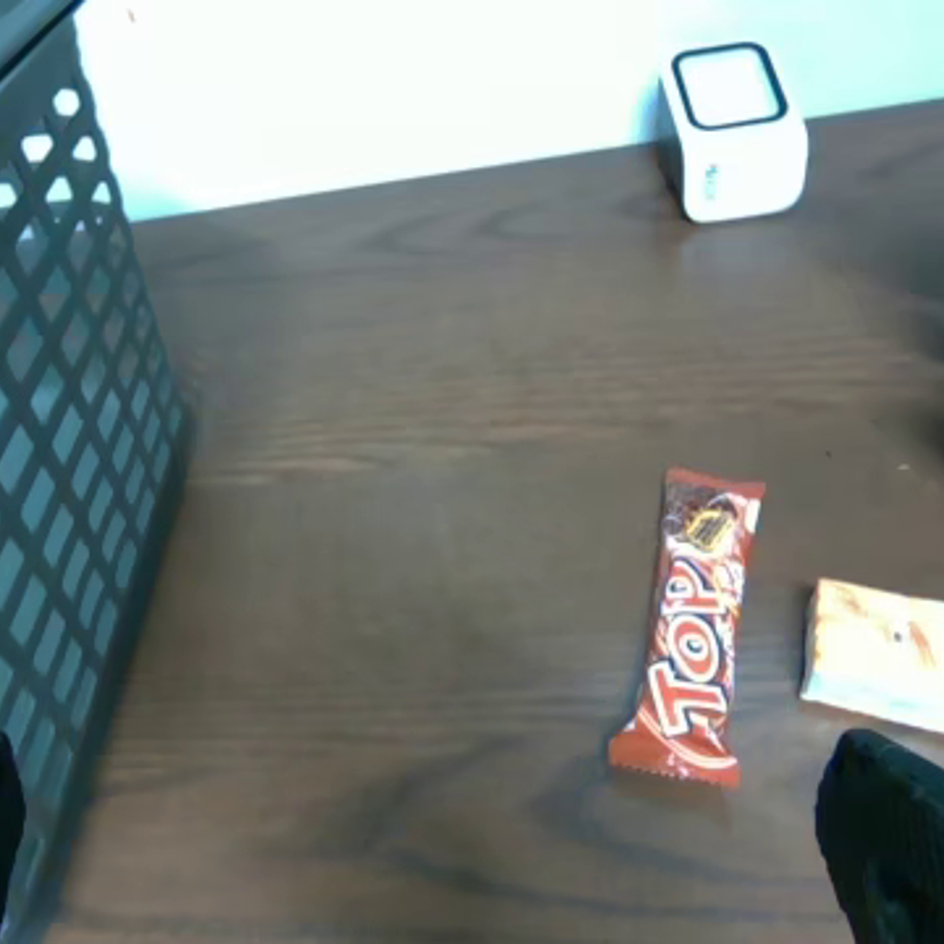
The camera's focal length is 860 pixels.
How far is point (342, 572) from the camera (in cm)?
47.2
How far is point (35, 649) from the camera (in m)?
0.333
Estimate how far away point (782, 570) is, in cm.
43.0
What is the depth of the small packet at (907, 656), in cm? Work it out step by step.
Actual span: about 5.5 cm
Edges: (895, 721), (919, 597)
Span in pixels = sqrt((919 - 895)^2 + (721 - 597)^2) = 126 px
Distance from the camera = focal length * actual span / span in pixels = 860 * 5.5 / 126 = 37.5 cm
